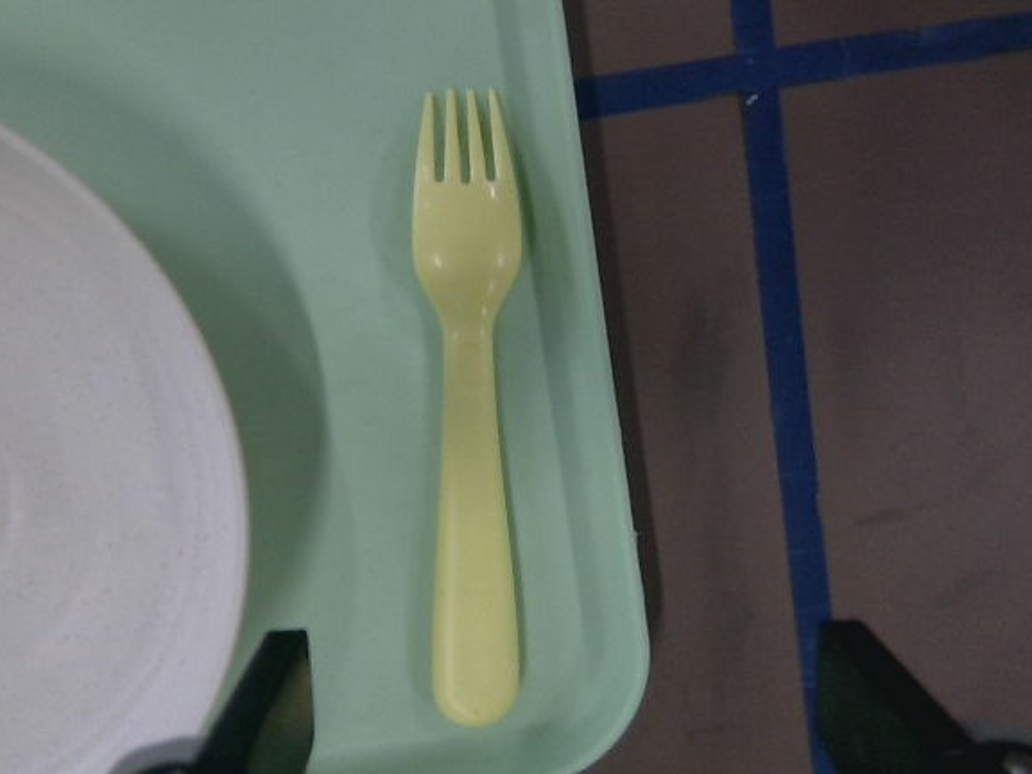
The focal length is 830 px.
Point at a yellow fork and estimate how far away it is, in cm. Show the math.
Position in the image: (470, 452)
Edge pixels: (468, 90), (468, 726)
Span in pixels = 726 - 90 = 636 px
Physical span ≈ 16.0 cm
Depth = focal length × physical span / span in pixels = 830 × 16.0 / 636 = 20.9 cm
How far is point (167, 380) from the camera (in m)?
0.21
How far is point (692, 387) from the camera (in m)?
0.21
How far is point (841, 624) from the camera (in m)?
0.14
